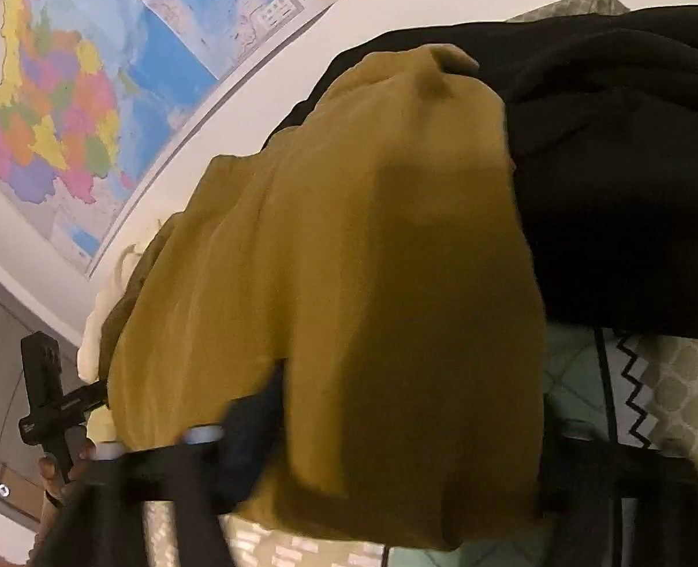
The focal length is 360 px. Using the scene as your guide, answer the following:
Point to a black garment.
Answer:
[675,177]

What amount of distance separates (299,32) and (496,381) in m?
0.36

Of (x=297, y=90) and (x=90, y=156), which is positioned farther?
(x=90, y=156)

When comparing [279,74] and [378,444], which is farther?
[279,74]

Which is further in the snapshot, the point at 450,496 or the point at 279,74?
the point at 279,74

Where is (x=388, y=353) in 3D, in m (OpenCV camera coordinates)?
(0.008, 0.015, 0.075)

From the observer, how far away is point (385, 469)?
7.1cm

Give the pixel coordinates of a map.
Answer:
(67, 72)

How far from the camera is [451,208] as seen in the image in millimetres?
84

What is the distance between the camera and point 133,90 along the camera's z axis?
14.20 inches

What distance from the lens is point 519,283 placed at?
0.08 meters

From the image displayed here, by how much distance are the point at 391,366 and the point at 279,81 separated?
1.192 feet

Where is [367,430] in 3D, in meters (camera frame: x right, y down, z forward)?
(0.003, 0.031, 0.072)

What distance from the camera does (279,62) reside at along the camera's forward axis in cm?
32.0

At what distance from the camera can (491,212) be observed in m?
0.08

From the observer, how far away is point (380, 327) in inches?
3.01

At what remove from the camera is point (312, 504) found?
2.88 inches

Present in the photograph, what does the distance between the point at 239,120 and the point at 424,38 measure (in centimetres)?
23.9

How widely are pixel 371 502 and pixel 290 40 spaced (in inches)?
14.84
